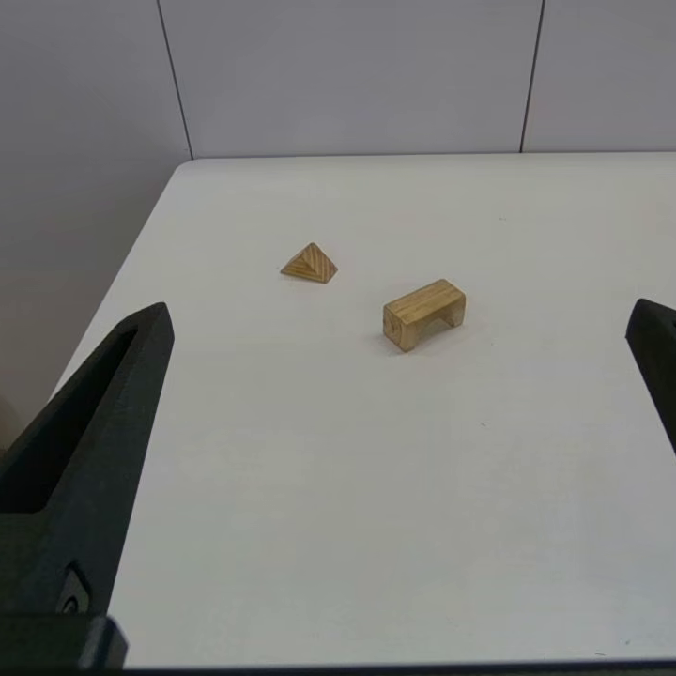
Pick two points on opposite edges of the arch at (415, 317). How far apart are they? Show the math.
Actual span ≈ 7.0 cm
Opposite edges: (384, 334), (463, 293)
Apparent span = √((463 - 384)² + (334 - 293)²) = 89 px
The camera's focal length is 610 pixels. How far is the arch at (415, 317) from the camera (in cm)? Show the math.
Depth = focal length × actual span / apparent span = 610 × 7.0 / 89 = 48.0 cm
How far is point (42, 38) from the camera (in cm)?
65.5
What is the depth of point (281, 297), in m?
0.525
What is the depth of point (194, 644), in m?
0.311
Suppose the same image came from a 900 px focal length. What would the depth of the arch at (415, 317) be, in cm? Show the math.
Depth = focal length × actual span / apparent span = 900 × 7.0 / 89 = 70.8 cm
